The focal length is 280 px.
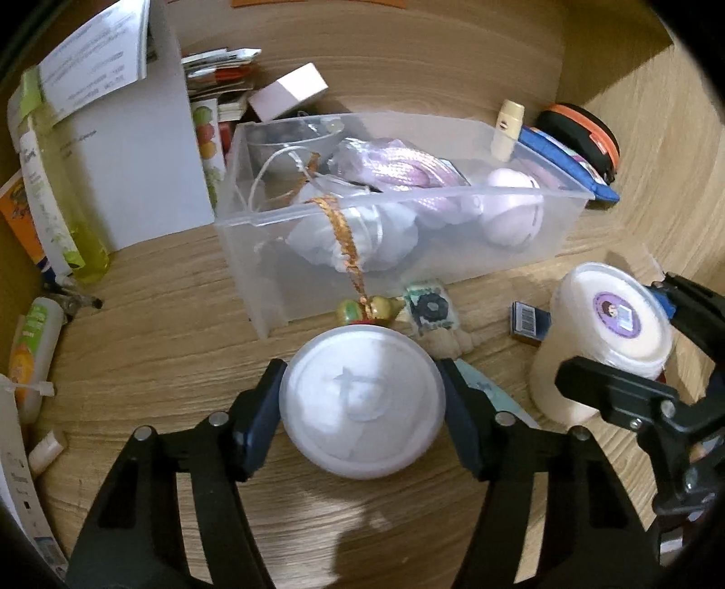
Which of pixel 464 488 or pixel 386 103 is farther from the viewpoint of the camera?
pixel 386 103

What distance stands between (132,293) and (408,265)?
20.6 cm

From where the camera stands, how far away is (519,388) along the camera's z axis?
13.2 cm

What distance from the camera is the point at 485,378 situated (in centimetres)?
12.6

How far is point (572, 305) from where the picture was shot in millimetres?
86

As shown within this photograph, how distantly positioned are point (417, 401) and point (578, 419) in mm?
98

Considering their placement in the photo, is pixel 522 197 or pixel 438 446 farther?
pixel 522 197

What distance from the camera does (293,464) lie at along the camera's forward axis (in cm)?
10.5

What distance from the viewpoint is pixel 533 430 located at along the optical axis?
67mm

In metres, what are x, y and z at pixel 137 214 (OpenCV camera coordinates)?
(-0.204, -0.071, 0.184)

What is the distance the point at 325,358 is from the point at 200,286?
12.0cm

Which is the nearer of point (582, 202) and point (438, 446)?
point (438, 446)

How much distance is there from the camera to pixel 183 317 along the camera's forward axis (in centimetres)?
15.4

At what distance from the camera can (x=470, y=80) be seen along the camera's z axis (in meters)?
0.295

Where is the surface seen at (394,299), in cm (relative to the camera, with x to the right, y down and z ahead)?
(1.9, 0.4, 16.0)

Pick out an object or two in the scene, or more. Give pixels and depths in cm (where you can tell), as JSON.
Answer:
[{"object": "blue box", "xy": [528, 320], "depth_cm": 15.5}, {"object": "round white lidded container", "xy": [361, 401], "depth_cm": 9.9}, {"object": "small green card", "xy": [430, 308], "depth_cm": 15.3}, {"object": "gold ribbon charm", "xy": [369, 311], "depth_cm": 14.7}, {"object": "clear plastic bin", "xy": [453, 253]}, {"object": "yellow bottle", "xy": [68, 218]}]

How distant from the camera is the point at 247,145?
195 millimetres

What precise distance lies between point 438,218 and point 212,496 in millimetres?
139
